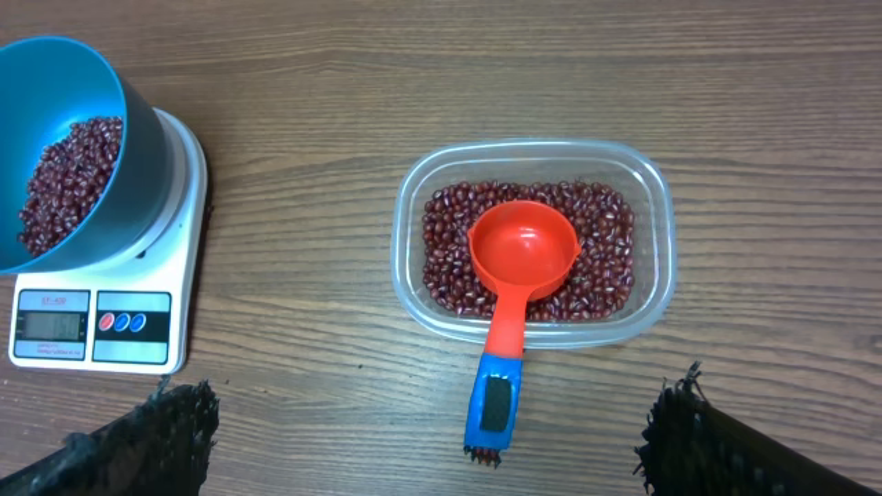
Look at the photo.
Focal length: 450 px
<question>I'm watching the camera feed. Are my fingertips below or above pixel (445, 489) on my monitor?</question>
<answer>above</answer>
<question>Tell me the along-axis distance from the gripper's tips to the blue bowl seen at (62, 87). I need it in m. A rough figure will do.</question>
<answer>0.29</answer>
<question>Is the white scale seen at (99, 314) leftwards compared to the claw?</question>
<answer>yes</answer>
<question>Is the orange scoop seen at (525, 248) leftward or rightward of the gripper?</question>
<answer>right</answer>
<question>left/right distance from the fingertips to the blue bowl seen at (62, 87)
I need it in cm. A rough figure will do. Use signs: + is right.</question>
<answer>-30</answer>
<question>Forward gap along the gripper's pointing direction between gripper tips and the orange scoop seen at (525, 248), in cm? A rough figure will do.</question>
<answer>20</answer>
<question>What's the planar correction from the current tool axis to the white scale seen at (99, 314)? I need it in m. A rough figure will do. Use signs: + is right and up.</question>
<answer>-0.27, -0.13</answer>
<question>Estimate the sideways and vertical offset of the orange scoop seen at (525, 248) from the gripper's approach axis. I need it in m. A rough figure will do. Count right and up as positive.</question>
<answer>0.06, -0.05</answer>
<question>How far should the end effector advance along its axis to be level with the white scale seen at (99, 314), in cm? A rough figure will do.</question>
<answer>23</answer>
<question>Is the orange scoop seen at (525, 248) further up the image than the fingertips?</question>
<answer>yes</answer>
